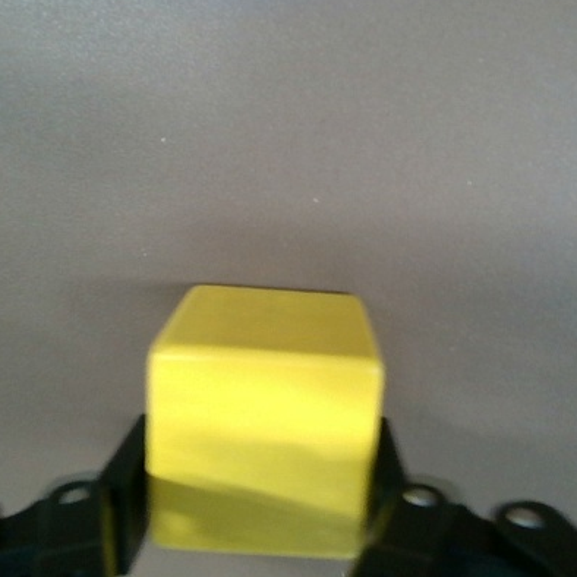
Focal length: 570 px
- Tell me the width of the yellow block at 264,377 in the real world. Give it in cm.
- around 5 centimeters
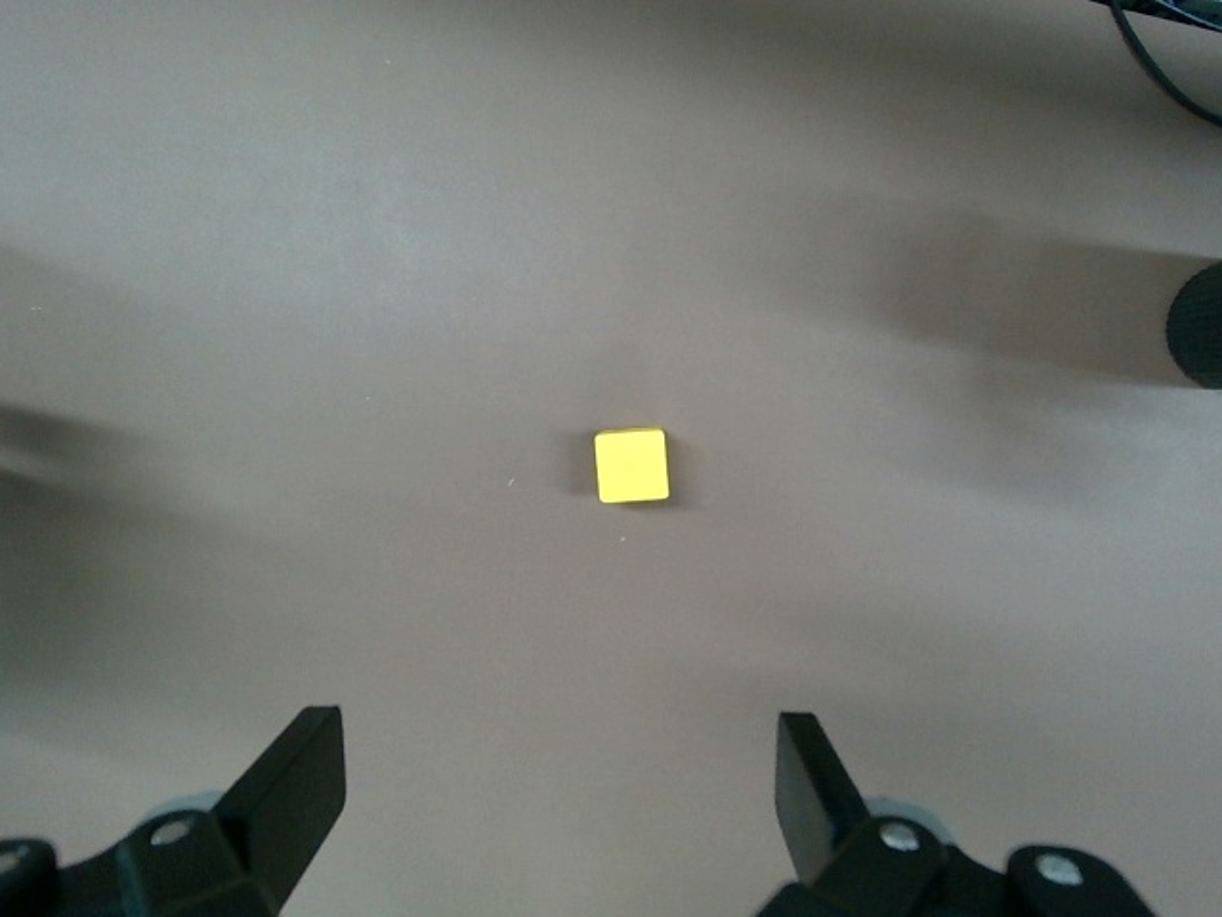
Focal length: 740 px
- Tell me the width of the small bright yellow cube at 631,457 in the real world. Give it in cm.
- around 5 centimeters
